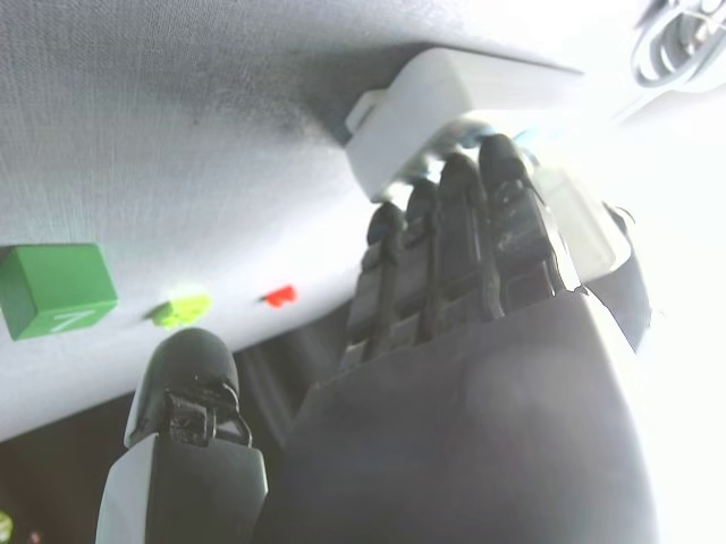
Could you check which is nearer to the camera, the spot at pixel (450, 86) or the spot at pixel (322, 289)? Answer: The spot at pixel (450, 86).
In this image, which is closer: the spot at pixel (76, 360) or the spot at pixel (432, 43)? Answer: The spot at pixel (432, 43).
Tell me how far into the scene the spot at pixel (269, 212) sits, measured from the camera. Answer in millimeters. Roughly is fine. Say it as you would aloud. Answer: Two hundred seven millimetres.
